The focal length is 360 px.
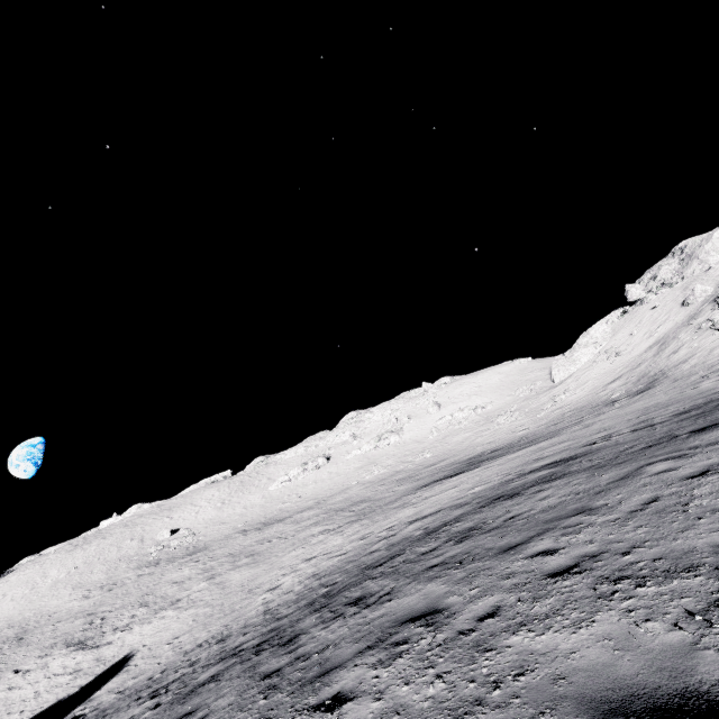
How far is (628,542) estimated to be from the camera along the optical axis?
547 cm

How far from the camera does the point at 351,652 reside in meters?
5.97

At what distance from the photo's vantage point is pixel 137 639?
26.5 meters

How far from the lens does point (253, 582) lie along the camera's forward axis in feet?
88.9

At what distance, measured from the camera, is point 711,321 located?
3531cm

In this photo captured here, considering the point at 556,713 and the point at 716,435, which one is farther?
the point at 716,435

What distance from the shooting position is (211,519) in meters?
61.5

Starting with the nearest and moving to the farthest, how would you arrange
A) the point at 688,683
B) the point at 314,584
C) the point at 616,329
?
the point at 688,683 < the point at 314,584 < the point at 616,329

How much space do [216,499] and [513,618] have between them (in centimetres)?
7482

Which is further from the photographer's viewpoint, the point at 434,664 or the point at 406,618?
the point at 406,618

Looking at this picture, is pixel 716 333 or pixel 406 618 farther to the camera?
pixel 716 333

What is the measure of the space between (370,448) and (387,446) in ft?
11.5

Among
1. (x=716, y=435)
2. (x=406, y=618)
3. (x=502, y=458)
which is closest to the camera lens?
(x=406, y=618)

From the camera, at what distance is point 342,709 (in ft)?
14.4

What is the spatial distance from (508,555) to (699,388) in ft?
83.1

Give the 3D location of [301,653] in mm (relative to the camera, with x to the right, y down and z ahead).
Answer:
(-1195, 6068, 7426)

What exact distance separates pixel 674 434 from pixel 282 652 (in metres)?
13.2

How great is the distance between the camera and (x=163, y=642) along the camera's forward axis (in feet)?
77.5

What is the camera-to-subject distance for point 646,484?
304 inches

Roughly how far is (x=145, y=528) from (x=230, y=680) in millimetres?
68513

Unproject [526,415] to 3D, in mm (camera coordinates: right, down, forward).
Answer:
(23725, 7908, 51125)

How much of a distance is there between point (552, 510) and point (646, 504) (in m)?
2.66

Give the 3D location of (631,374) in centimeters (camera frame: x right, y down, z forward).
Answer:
(3112, 173, 4106)
